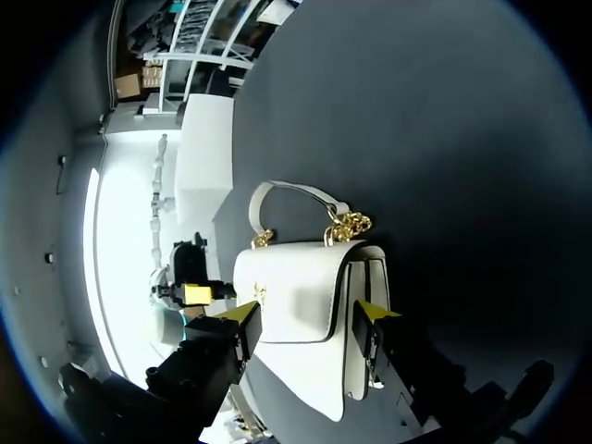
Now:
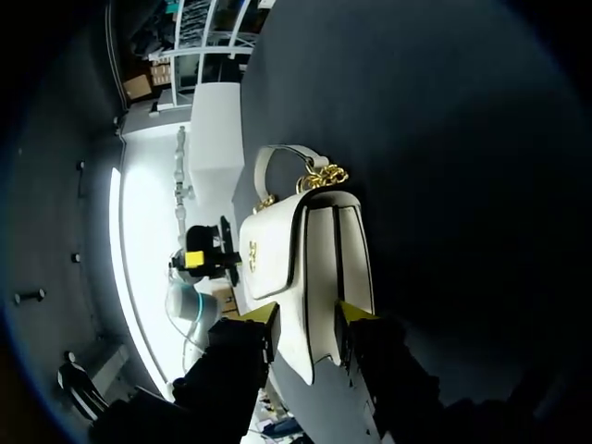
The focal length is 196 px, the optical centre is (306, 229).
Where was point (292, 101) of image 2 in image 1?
[302, 134]
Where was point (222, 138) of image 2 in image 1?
[211, 157]
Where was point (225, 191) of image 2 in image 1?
[207, 210]
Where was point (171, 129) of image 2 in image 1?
[154, 135]
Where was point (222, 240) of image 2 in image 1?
[194, 256]
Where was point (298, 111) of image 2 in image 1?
[309, 147]
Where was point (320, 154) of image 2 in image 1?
[338, 199]
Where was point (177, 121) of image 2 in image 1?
[160, 128]
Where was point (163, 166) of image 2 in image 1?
[142, 173]
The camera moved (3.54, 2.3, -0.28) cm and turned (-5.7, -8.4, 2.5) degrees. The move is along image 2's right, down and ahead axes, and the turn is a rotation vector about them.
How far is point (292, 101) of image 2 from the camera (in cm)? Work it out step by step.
Same point in image 1: (302, 134)
Lens distortion: too large to triangulate
Depth by eye: about 19.6 cm
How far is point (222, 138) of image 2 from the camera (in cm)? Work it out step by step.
Same point in image 1: (211, 157)
Lens distortion: too large to triangulate
Depth by eye: about 43.4 cm
